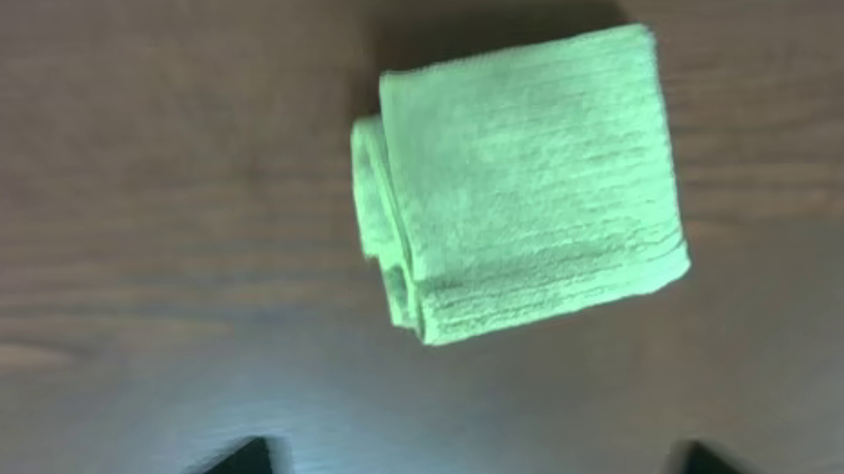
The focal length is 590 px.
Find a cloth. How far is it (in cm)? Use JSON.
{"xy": [516, 178], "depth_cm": 26.6}
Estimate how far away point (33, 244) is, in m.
0.267
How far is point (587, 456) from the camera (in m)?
0.312
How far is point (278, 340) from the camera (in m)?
0.286
